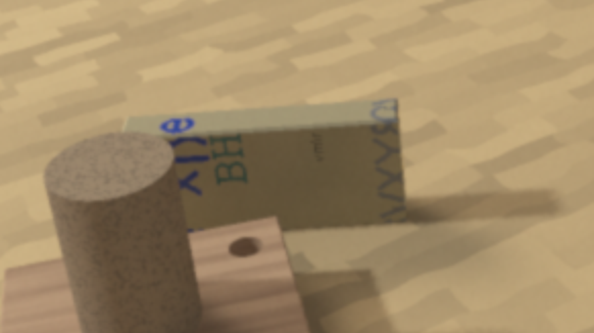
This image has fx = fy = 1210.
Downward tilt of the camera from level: 31°
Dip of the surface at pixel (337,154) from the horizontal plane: 90°
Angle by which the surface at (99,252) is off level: 90°
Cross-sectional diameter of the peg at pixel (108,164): 2.7 cm
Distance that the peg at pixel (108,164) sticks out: 4.1 cm
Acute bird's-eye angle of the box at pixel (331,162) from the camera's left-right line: 4°
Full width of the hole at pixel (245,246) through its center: 0.9 cm
